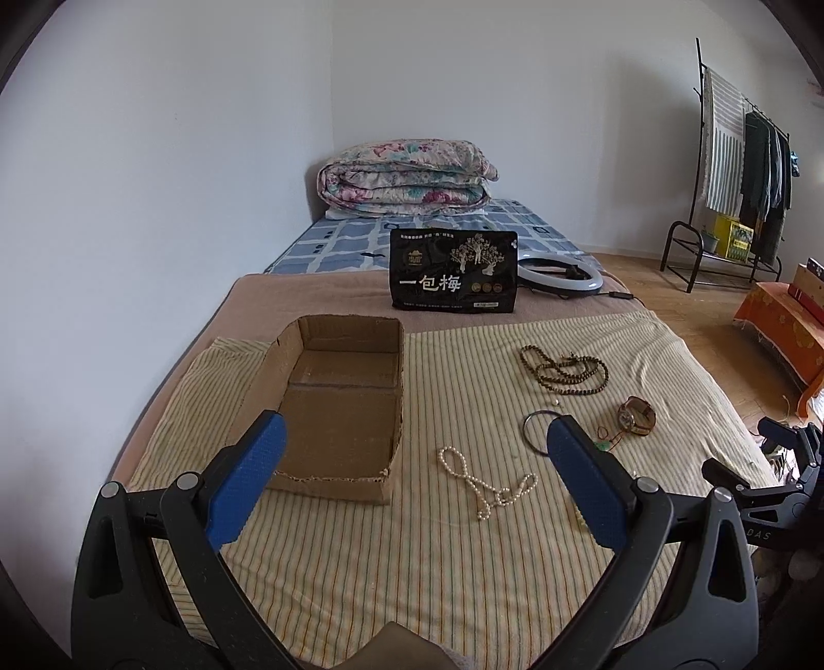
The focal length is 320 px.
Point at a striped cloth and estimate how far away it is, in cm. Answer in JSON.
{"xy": [327, 571], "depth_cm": 21.6}
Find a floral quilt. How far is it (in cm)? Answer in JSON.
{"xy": [433, 178], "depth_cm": 119.5}
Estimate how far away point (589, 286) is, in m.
0.620
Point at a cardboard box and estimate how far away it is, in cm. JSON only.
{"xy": [330, 373], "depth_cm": 43.5}
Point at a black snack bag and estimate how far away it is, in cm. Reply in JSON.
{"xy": [439, 268], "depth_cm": 57.1}
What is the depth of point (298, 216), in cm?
111.2
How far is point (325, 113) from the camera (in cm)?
130.0
